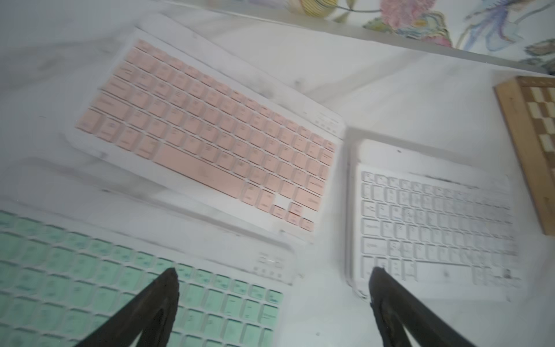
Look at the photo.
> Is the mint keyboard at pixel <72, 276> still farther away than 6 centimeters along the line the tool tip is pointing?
no
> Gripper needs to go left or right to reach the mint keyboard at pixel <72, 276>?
left
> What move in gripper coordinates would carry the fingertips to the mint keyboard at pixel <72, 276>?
15.4 centimeters left; 4.6 centimeters down; 3.5 centimeters forward
